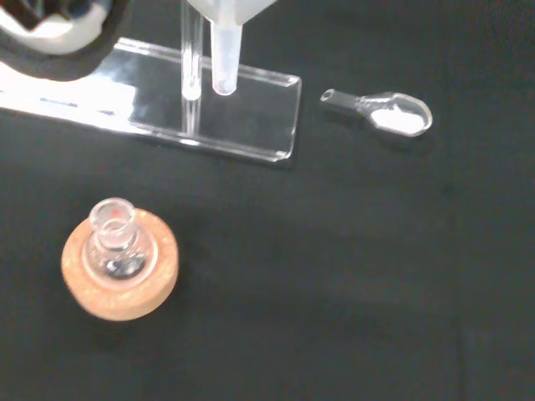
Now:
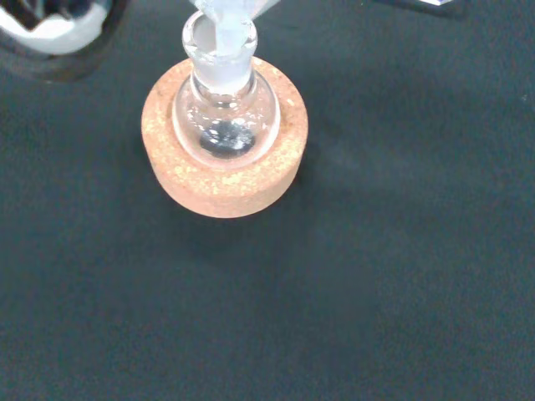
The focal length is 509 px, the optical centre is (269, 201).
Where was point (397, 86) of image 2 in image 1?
[245, 219]
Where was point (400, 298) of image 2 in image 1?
[244, 369]
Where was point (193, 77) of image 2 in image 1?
[95, 235]
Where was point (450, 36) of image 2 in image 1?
[282, 182]
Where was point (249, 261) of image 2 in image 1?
[139, 351]
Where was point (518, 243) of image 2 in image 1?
[323, 324]
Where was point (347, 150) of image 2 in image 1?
[210, 266]
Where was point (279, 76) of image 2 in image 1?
[158, 223]
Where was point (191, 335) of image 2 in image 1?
out of view
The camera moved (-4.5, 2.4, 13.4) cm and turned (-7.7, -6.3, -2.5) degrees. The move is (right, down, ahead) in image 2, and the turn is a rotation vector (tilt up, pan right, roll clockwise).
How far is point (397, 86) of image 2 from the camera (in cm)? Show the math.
In image 1: (245, 219)
Lens distortion: small
Without the rotation = (245, 219) rotated by (7.7, 6.3, 2.5) degrees = (302, 151)
Disparity in x = 302 - 397 = -95 px
Pixels from centre = 302 - 269 = 33 px
Depth = (focal length × move right - pixels from centre × move ahead) / disparity = (509 × (-4.5) - 33 × 13.4) / (-95) = (-2290.5 - 442.2) / (-95) = -2732.7 / (-95) = 28.8 cm
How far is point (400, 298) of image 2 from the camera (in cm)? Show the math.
In image 1: (244, 369)
Lens distortion: small
Without the rotation = (244, 369) rotated by (7.7, 6.3, 2.5) degrees = (294, 296)
Disparity in x = 294 - 400 = -106 px
Pixels from centre = 294 - 269 = 25 px
Depth = (focal length × move right - pixels from centre × move ahead) / disparity = (509 × (-4.5) - 25 × 13.4) / (-106) = (-2290.5 - 335) / (-106) = -2625.5 / (-106) = 24.8 cm
